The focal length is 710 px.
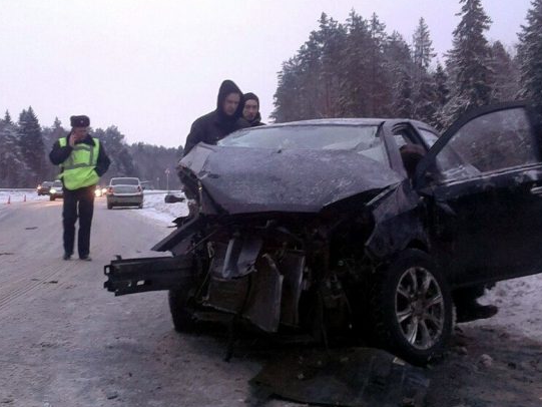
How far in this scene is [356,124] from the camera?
5.39 meters

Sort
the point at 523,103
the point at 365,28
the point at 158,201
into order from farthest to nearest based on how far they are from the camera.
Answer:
the point at 365,28 → the point at 158,201 → the point at 523,103

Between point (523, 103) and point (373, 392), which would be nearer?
point (373, 392)

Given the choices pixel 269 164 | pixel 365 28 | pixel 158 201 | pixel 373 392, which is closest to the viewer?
pixel 373 392

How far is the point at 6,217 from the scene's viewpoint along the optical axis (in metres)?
22.5

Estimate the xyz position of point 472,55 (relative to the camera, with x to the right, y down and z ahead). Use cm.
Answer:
(1200, -881, 4137)

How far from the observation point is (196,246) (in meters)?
4.66

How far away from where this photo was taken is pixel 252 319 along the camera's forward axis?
4126 mm

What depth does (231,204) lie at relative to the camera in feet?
13.8

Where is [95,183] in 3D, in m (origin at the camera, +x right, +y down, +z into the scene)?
(-2.38, -0.27, 9.77)

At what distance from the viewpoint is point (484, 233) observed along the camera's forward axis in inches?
198

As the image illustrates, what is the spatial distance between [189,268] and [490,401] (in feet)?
6.69

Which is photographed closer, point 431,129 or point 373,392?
point 373,392

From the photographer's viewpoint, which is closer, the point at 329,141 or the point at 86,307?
the point at 329,141

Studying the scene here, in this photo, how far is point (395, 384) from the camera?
383 cm

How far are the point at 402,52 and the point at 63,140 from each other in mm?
65406

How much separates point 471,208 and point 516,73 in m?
58.1

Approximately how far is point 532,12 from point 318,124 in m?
43.4

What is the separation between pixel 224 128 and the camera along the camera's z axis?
24.5 feet

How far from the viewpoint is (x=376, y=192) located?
4168 mm

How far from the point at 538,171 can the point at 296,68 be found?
65472 millimetres

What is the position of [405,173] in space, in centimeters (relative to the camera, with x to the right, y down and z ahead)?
(90, -20, 471)

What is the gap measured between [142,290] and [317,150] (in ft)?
4.79
